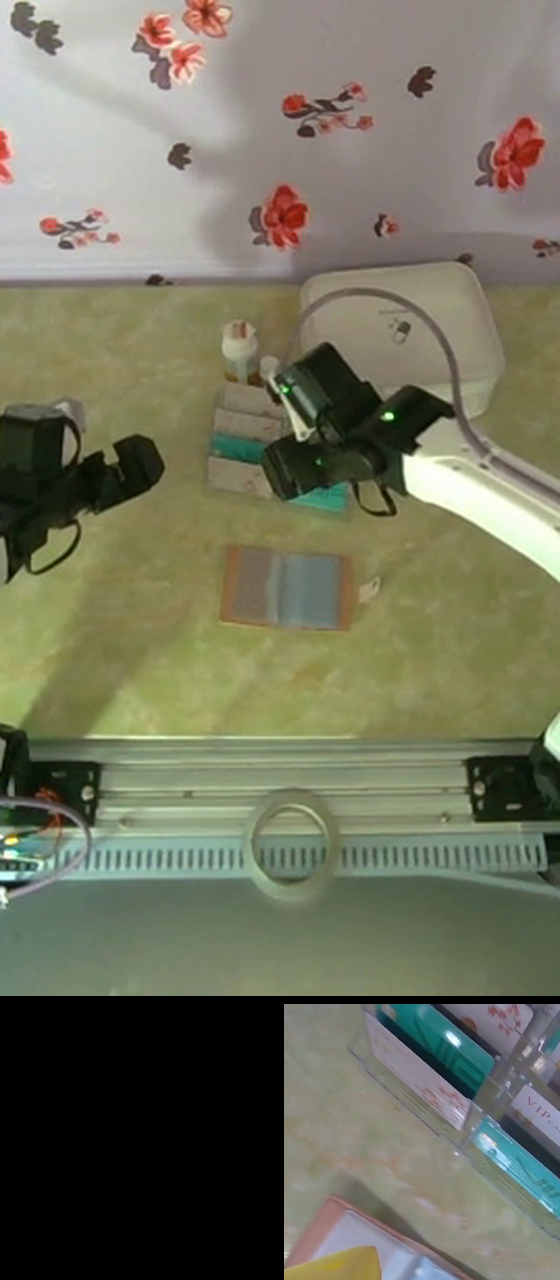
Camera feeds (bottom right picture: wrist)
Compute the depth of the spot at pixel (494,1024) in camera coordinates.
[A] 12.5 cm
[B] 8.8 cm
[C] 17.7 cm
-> C
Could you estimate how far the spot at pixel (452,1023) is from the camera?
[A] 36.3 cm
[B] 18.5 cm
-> B
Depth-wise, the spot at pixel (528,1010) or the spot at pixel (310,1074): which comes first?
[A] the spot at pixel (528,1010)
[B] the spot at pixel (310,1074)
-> A
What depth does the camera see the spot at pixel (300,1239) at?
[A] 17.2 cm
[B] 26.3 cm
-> B
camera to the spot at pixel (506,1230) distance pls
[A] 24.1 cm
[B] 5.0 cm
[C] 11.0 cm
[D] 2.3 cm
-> A
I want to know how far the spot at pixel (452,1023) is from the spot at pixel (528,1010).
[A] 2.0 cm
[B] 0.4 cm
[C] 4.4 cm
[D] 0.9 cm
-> C
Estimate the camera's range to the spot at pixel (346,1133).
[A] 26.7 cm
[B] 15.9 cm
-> A
